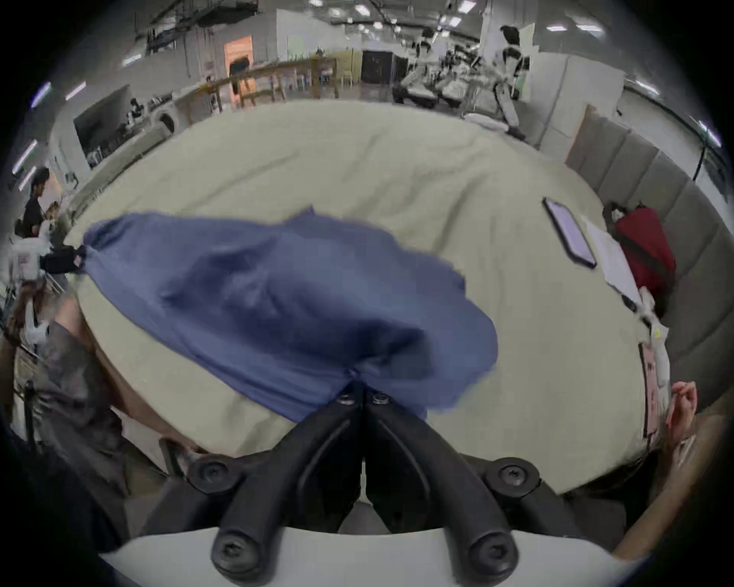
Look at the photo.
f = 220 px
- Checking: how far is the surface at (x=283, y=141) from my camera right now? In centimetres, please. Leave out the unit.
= 36.9
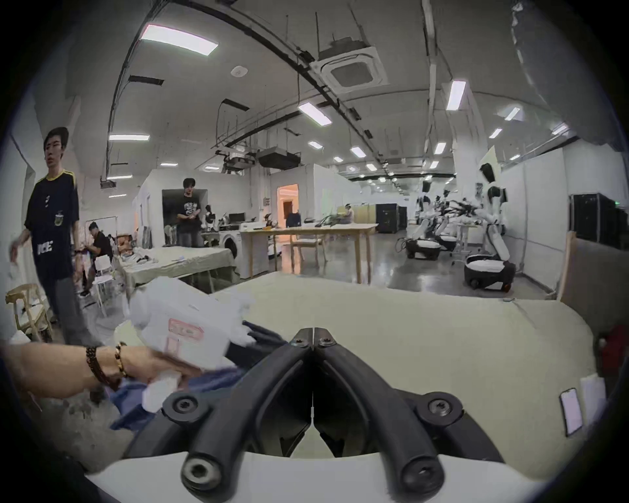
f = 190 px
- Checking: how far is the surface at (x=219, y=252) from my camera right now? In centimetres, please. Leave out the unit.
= 190.5
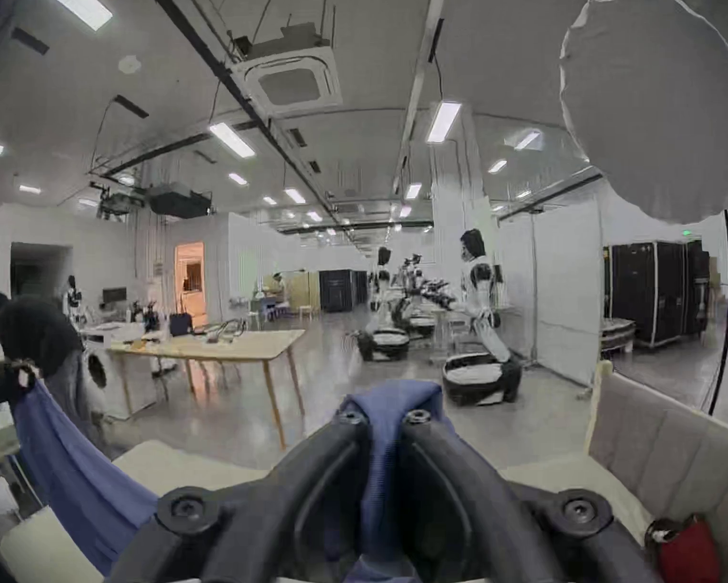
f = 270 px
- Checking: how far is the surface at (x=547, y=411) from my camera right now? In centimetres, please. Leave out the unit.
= 176.6
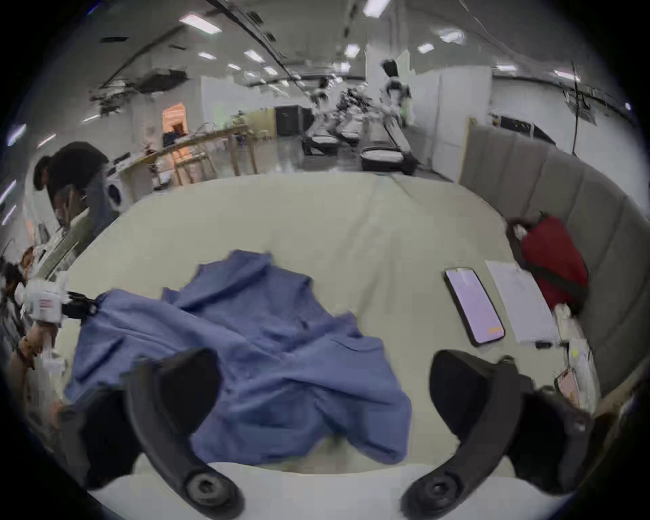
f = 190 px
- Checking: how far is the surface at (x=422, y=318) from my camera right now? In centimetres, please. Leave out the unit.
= 25.9
